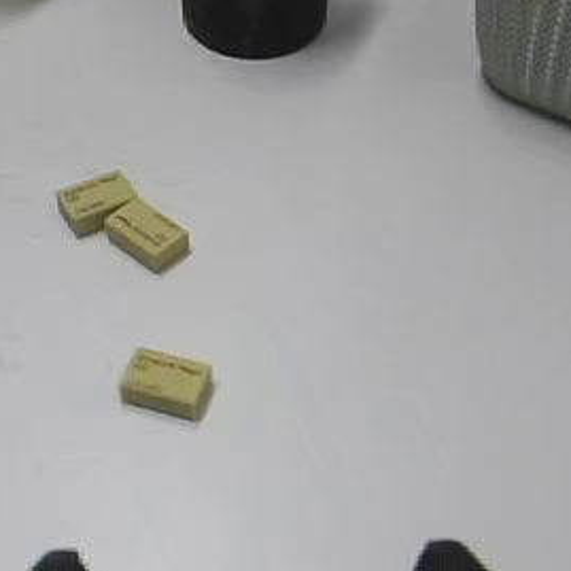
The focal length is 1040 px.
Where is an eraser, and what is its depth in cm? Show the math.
Position in the image: (162, 383)
Endpoints: (126, 373), (208, 394)
Apparent span = √((208 - 126)² + (394 - 373)²) = 85 px
Actual span ≈ 3.2 cm
Distance = focal length · actual span / apparent span = 1040 · 3.2 / 85 = 39.2 cm
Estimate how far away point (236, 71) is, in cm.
50.8
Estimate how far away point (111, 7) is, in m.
0.533
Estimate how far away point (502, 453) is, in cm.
38.1
